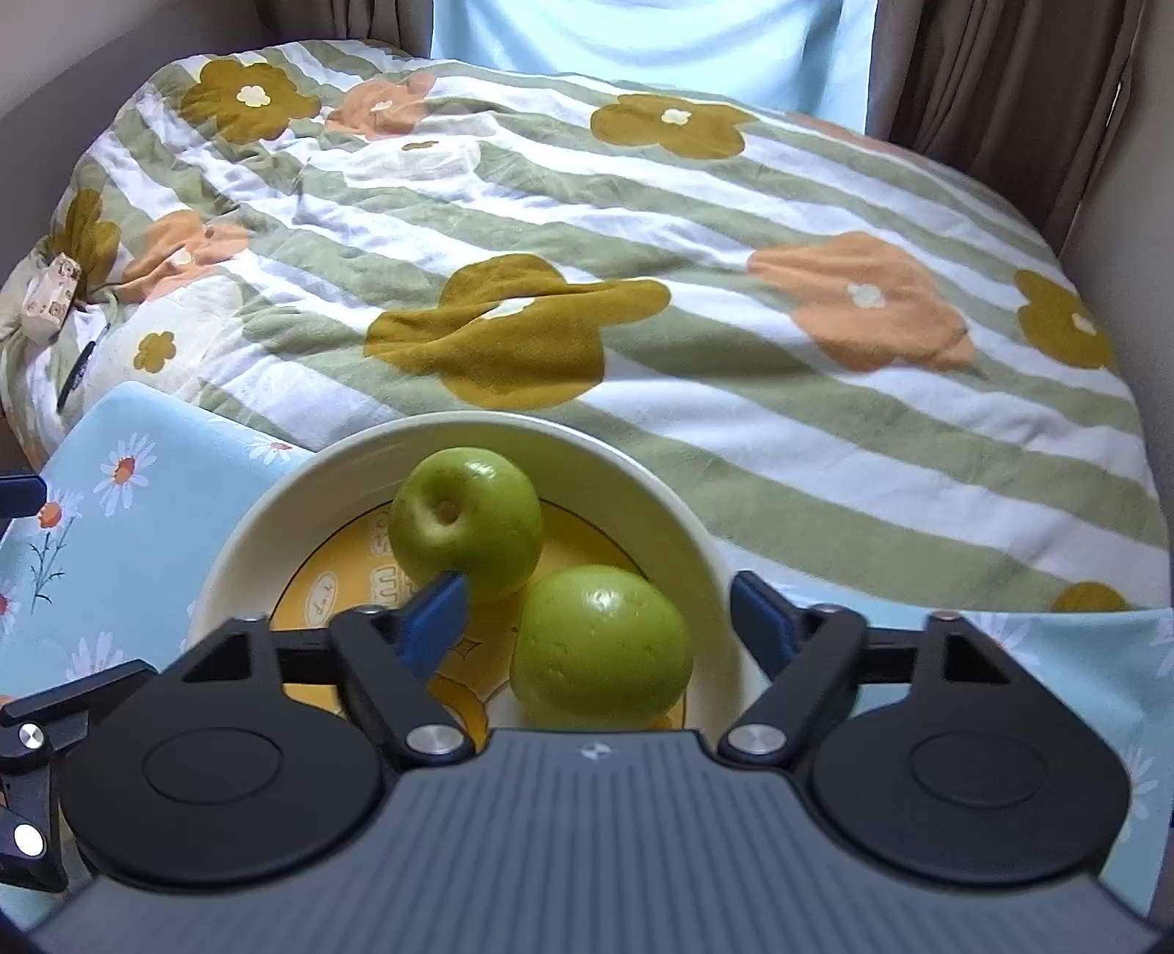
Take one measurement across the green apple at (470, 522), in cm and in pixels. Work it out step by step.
True size ≈ 5.1 cm
Edge pixels: (393, 500), (542, 543)
Size in pixels = sqrt((542 - 393)^2 + (543 - 500)^2) = 155 px
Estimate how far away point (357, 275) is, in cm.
59.7
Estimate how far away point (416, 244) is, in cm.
62.5
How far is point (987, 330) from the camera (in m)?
0.549
